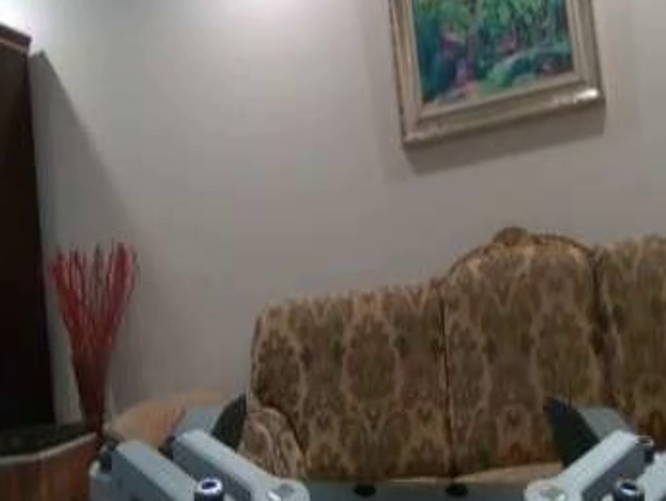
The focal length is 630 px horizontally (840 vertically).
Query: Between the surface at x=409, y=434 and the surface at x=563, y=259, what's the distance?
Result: Just about 0.72 m.
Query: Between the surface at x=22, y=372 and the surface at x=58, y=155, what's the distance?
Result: Just about 0.81 m.
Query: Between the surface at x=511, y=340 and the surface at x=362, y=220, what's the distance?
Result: Just about 0.79 m.
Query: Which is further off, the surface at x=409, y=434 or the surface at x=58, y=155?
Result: The more distant is the surface at x=58, y=155.
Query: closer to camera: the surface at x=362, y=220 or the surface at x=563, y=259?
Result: The surface at x=563, y=259, it seems.
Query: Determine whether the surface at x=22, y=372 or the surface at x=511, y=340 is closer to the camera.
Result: It looks like the surface at x=511, y=340 is nearer.
